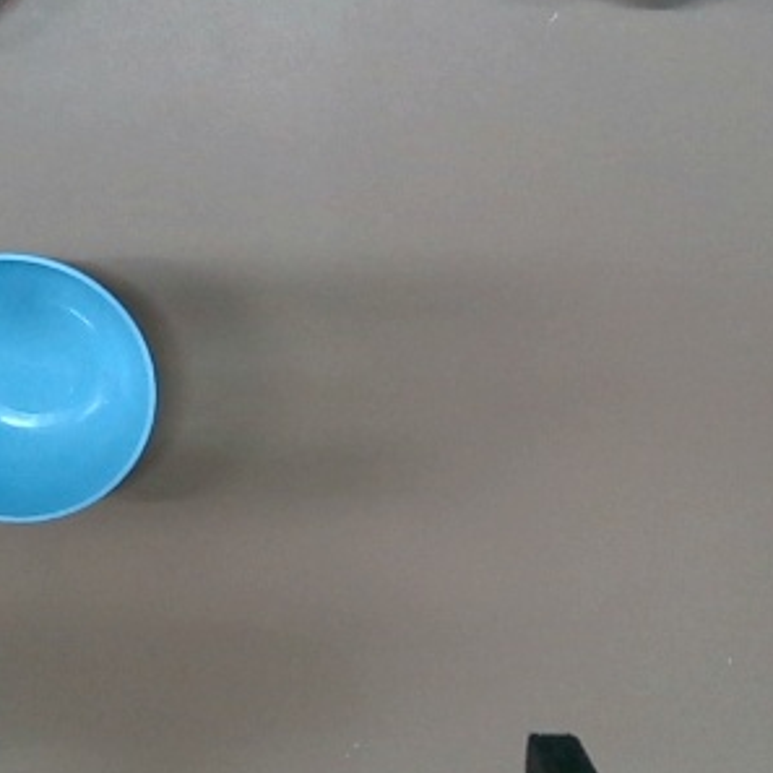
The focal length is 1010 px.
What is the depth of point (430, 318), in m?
0.546
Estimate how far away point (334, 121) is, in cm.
51.4
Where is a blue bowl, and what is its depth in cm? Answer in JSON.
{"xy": [9, 373], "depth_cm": 52.4}
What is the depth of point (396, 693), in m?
0.606
